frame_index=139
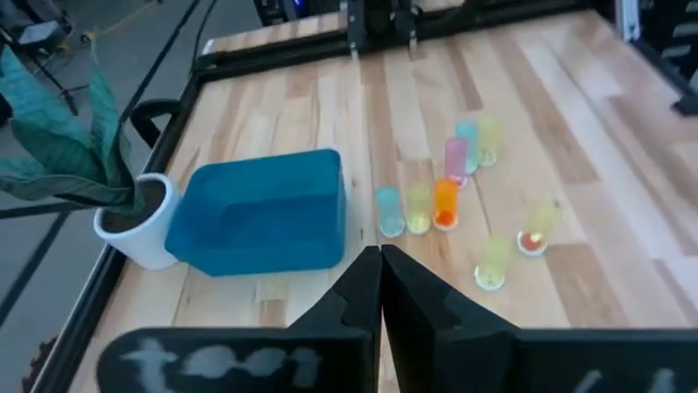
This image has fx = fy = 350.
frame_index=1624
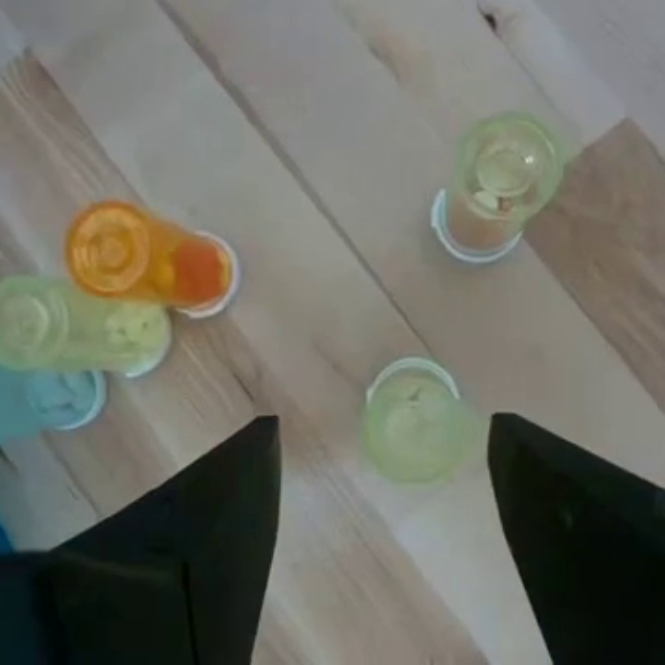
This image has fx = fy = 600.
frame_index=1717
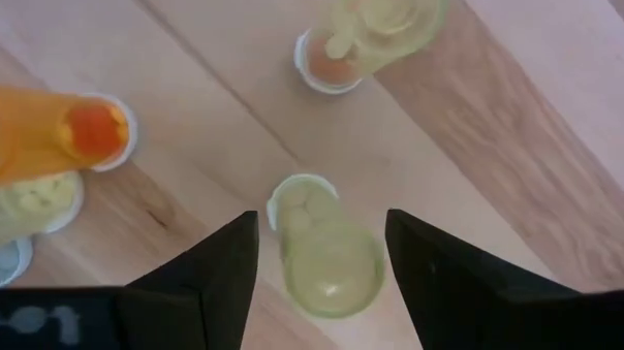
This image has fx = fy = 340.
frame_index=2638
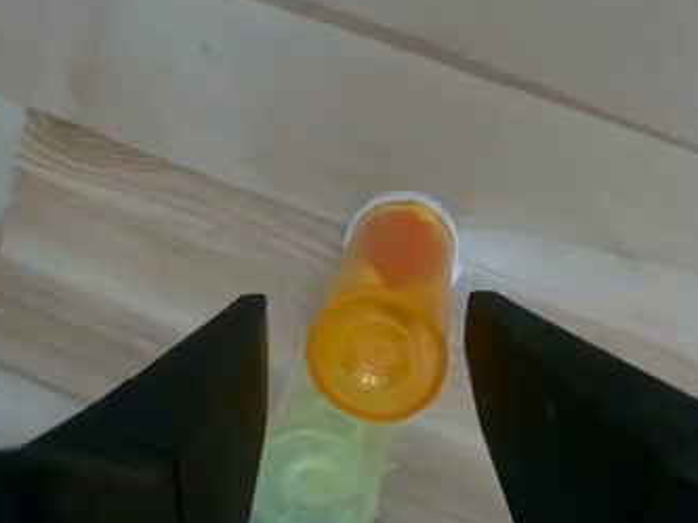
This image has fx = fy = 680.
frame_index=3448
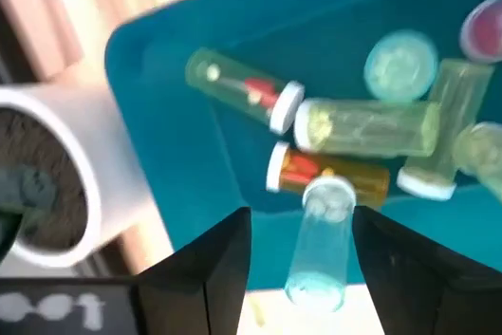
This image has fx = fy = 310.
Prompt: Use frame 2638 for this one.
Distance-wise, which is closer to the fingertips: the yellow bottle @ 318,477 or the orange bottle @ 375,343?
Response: The orange bottle

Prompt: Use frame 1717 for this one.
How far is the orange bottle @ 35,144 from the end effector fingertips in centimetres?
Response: Approx. 8.0 centimeters

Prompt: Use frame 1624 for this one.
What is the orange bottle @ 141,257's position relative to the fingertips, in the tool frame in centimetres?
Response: Left 5.4 centimeters, up 2.7 centimeters and forward 3.5 centimeters

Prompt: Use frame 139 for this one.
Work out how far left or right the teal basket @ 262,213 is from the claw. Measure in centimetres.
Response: Left 12.5 centimeters

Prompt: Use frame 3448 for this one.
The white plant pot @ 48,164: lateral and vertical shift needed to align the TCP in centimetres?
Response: Left 12.4 centimeters and up 0.5 centimeters

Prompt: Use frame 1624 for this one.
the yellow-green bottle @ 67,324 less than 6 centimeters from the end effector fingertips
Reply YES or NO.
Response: NO

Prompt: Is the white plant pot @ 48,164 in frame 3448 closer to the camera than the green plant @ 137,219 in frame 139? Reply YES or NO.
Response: YES

